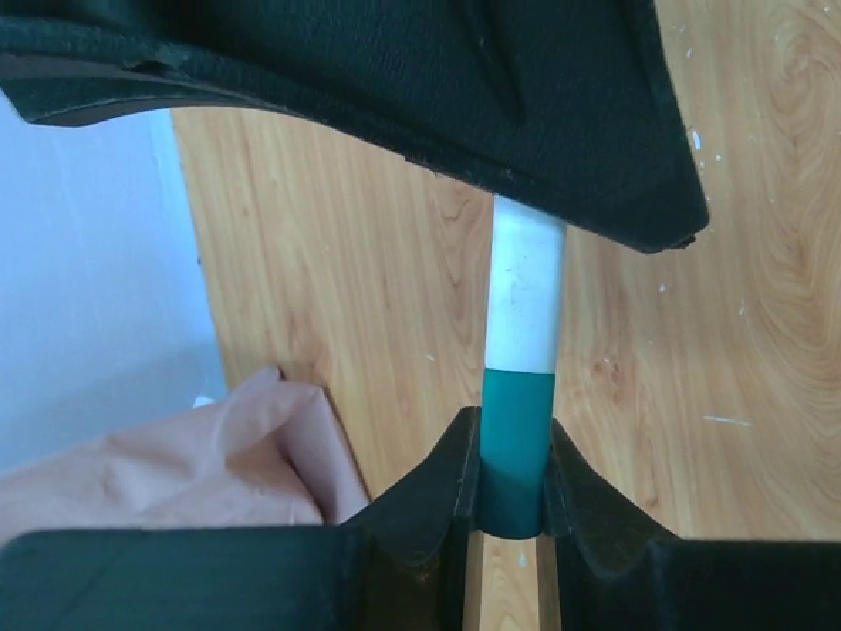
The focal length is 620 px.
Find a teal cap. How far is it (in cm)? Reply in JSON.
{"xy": [516, 448], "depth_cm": 10.8}
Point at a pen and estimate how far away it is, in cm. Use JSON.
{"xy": [527, 292], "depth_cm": 10.5}
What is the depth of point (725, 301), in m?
0.285
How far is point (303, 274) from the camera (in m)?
0.486
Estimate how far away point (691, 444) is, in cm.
30.9
